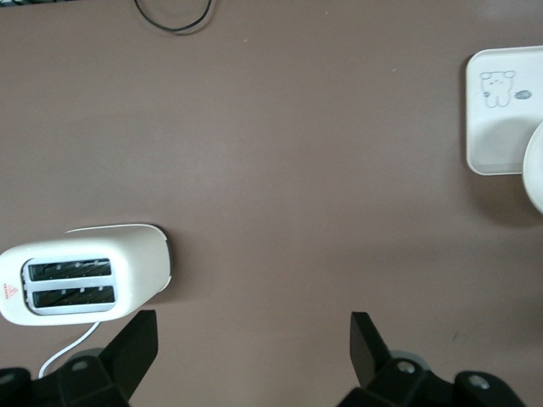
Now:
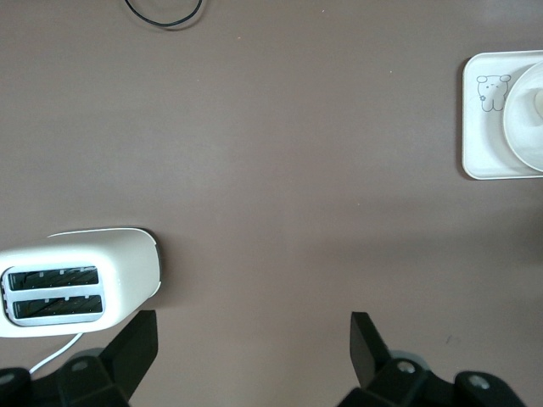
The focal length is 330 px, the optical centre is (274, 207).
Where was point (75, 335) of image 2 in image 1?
[93, 324]
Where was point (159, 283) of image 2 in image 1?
[170, 277]
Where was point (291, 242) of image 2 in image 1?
[297, 237]
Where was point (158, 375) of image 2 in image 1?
[168, 367]
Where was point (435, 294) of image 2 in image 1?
[441, 290]
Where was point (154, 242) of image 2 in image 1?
[165, 237]
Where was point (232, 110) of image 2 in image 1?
[239, 110]
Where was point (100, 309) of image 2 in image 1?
[113, 300]
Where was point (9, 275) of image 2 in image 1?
[29, 266]
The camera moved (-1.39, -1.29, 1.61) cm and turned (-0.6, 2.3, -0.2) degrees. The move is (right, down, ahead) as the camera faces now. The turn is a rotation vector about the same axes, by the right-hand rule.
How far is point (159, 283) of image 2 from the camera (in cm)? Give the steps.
In image 1: (170, 277)
Lens distortion: small
Without the rotation = (170, 277) rotated by (0.6, -2.3, 0.2) degrees = (155, 274)
Parallax in y = 274 − 283 = -9 px, too small to triangulate
Estimated depth ≈ 61.3 cm
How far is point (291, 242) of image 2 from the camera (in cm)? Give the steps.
In image 1: (297, 237)
Lens distortion: small
Without the rotation = (297, 237) rotated by (0.6, -2.3, 0.2) degrees = (284, 234)
Parallax in y = 234 − 242 = -8 px, too small to triangulate
Estimated depth ≈ 61.1 cm
